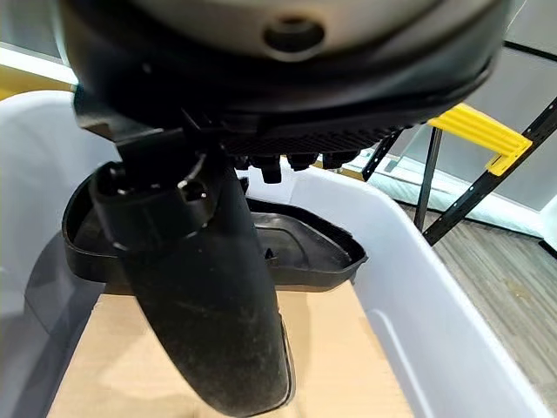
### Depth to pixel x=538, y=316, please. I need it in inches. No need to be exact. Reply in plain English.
Measured from the camera, pixel x=538, y=316 is 39 inches away.

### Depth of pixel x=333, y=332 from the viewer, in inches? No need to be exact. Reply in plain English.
From where the picture was taken, pixel x=333, y=332 is about 10 inches away.

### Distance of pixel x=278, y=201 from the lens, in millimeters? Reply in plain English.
Pixel x=278, y=201 has a depth from the camera of 362 millimeters.

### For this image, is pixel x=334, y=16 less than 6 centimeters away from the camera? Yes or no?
Yes

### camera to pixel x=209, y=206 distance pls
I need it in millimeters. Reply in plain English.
From the lens, pixel x=209, y=206 is about 61 millimeters away.

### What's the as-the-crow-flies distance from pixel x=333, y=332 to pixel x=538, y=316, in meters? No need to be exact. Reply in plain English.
The distance of pixel x=333, y=332 from pixel x=538, y=316 is about 1.22 meters.

